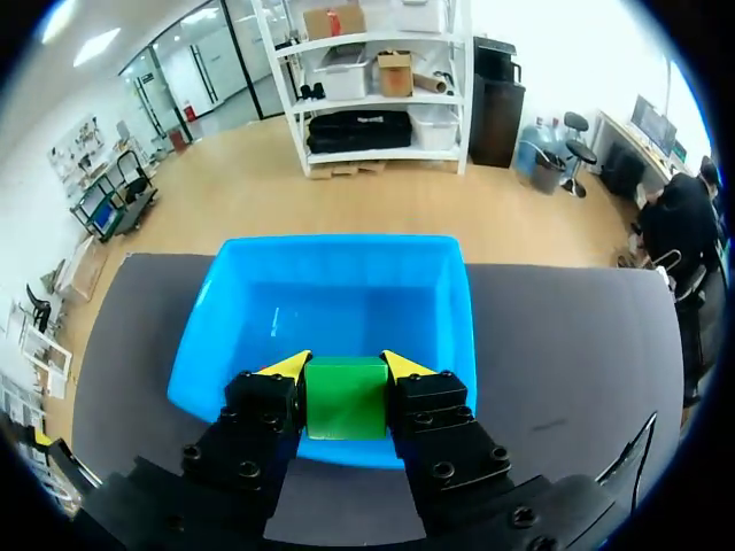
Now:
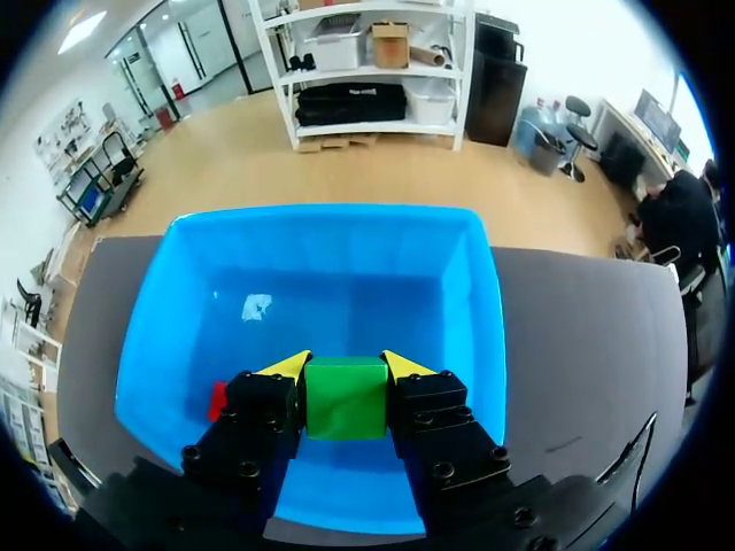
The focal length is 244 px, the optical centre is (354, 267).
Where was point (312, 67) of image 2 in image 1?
[322, 96]
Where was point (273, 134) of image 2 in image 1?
[285, 160]
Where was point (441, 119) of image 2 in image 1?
[445, 145]
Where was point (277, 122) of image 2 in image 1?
[288, 147]
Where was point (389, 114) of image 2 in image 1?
[396, 141]
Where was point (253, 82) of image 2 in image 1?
[263, 106]
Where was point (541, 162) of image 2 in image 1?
[542, 181]
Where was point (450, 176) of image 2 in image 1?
[455, 200]
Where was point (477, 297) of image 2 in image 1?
[455, 297]
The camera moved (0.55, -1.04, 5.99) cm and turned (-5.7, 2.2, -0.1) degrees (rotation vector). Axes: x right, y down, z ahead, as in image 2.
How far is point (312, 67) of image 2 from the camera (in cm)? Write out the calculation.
In image 1: (322, 96)
Lens distortion: too large to triangulate
Estimated depth ≈ 104.2 cm
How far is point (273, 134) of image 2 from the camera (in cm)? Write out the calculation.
In image 1: (285, 160)
Lens distortion: too large to triangulate
Estimated depth ≈ 168.6 cm
